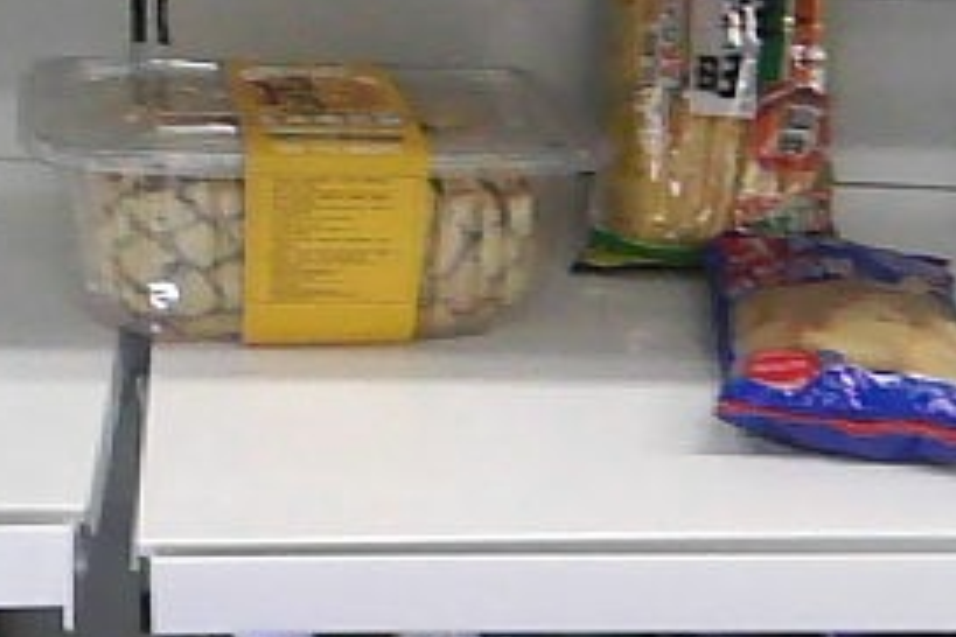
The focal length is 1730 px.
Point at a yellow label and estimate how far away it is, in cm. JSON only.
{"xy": [337, 145], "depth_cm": 68.3}
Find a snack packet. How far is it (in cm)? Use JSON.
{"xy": [849, 355], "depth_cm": 67.2}
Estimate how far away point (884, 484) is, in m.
0.654
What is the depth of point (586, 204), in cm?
85.4
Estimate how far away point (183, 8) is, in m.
0.866
